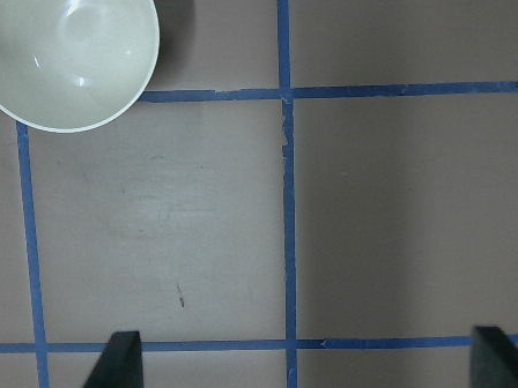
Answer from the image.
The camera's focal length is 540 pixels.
Prompt: I need to line up with the bowl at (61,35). How far sideways?
Response: Left 18.8cm.

Prompt: Up or down from the gripper's aim in the wrist cam: how far to the bowl?
Response: Up 12.0cm.

Prompt: Forward gap along the gripper's axis between gripper tips and the bowl?
Response: ~32.1cm.

